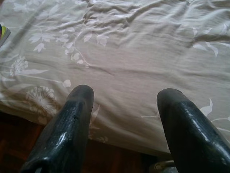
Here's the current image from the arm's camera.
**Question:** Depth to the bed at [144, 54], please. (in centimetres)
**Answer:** About 35.8 cm

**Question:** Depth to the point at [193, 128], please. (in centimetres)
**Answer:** About 6.1 cm

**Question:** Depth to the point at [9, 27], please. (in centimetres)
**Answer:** About 41.6 cm

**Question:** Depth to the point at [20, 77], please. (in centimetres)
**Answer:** About 36.4 cm

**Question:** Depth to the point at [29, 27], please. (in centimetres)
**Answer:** About 41.4 cm

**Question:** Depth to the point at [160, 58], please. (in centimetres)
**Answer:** About 35.1 cm

